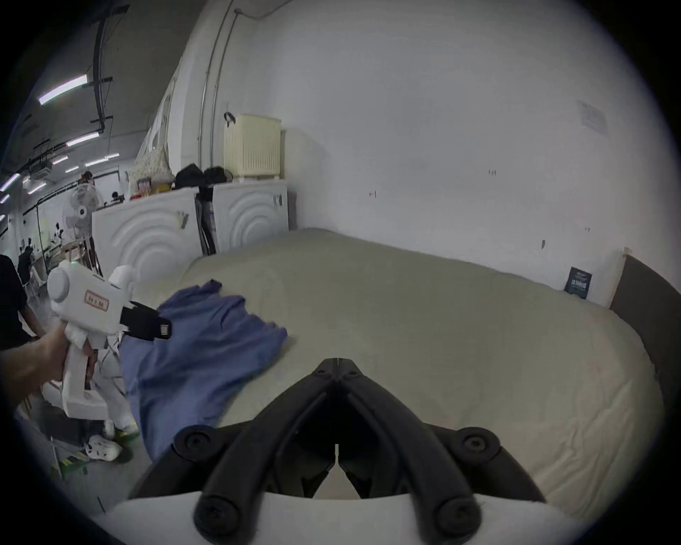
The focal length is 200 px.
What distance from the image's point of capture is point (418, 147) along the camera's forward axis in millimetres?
858

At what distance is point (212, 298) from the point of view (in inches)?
18.31

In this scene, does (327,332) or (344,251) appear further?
(344,251)

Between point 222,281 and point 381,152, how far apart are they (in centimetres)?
100.2

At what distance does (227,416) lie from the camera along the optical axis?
0.21 metres

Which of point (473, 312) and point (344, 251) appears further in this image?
point (344, 251)

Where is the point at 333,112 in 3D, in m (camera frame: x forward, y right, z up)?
(1.027, -0.046, 1.028)

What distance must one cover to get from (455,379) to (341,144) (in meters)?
1.28

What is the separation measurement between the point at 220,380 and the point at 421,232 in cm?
104.6

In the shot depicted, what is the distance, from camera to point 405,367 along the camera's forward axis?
0.31 meters

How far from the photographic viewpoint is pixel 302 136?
1.21 metres

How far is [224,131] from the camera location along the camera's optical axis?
1032mm

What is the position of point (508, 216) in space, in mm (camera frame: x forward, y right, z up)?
(713, 796, 269)

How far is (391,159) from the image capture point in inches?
37.80

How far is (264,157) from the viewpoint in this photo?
1186 millimetres

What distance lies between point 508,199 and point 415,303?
2.474ft

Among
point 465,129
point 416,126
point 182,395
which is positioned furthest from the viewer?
point 416,126

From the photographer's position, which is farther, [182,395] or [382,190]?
[382,190]

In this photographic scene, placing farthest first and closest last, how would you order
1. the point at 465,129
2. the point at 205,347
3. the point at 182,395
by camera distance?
the point at 465,129 → the point at 205,347 → the point at 182,395

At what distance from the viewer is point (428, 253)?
1015 millimetres

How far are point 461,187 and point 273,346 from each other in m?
1.01

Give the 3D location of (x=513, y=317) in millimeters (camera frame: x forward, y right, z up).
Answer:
(422, 486, -125)

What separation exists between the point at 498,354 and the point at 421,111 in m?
1.11
